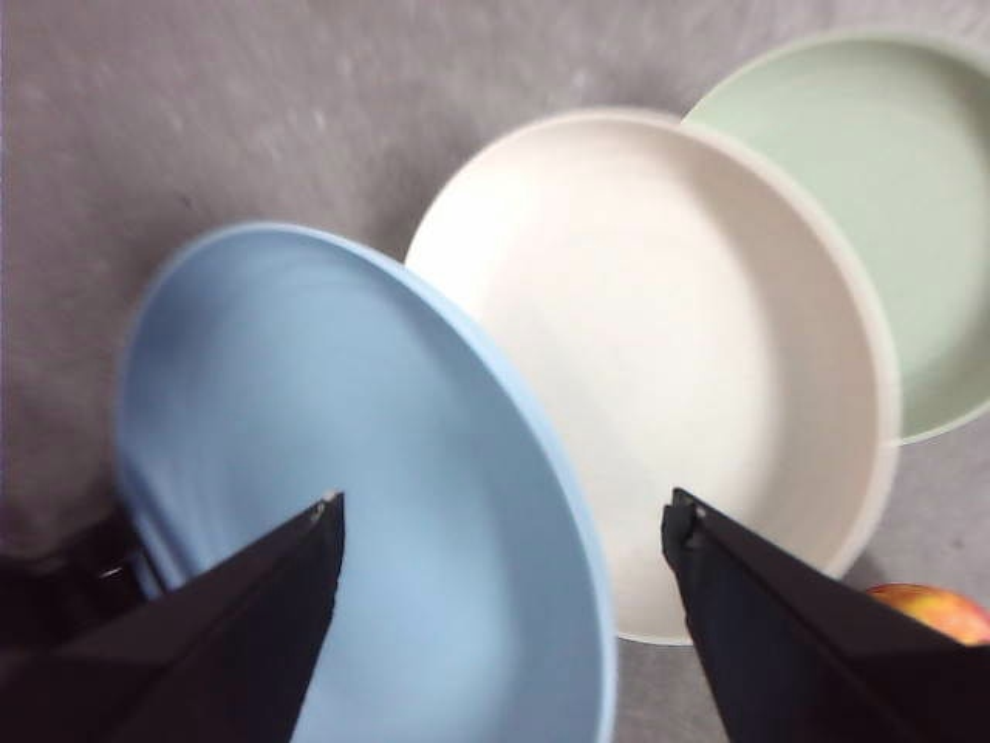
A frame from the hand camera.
how far the sage-green plate seen at [874, 119] from gripper fingers
No need to be exact. Tell me briefly.

About 12 in straight-line.

how far do the fingers have to go forward to get to the blue plate seen at [297, 370]
No need to be exact. Tell me briefly.

4 in forward.

In which lateral direction, left or right, does the apple seen at [953, 615] sit relative to the gripper? Tell me briefly.

Right.

